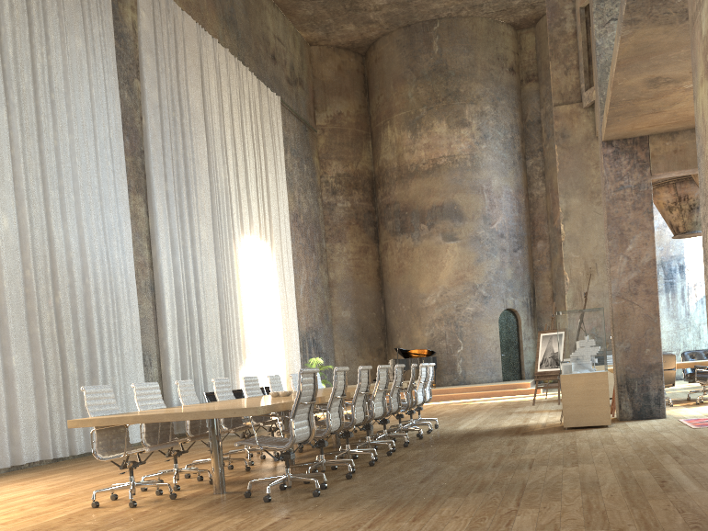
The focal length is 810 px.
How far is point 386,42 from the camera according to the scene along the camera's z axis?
27.2 meters

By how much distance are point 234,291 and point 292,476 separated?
40.4ft

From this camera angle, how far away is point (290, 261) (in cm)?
2249

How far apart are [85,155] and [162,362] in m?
3.92

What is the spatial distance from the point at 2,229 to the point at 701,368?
34.9 feet

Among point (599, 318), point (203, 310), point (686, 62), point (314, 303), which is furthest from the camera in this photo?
point (599, 318)

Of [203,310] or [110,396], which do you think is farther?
[203,310]

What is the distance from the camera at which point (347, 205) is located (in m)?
27.2

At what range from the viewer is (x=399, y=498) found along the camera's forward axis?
578 centimetres

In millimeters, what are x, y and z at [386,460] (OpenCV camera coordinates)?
(346, 2051, 8354)

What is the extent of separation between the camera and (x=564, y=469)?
660 cm

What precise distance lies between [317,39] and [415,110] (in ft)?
12.8

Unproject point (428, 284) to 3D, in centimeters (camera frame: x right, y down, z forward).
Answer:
(235, 60, 2559)

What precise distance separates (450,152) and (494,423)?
14.7 metres

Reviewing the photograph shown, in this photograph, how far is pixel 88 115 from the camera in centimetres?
1361

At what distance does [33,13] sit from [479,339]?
16.2 meters

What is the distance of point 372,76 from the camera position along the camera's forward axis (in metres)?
27.8

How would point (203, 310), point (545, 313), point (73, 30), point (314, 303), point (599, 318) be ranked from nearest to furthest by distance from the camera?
point (73, 30) → point (203, 310) → point (314, 303) → point (545, 313) → point (599, 318)

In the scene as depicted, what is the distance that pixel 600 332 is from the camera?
5043 cm

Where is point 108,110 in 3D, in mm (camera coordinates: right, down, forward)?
(-4120, -2541, 14263)

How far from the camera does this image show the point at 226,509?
5899mm

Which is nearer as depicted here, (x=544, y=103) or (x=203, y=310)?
(x=203, y=310)

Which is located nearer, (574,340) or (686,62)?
(686,62)
